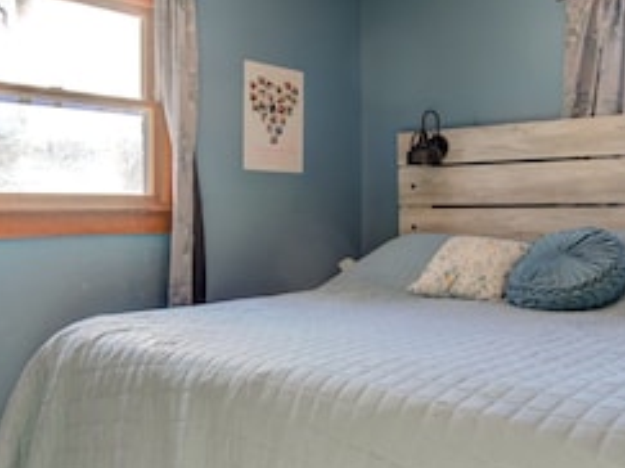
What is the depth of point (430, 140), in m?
3.709
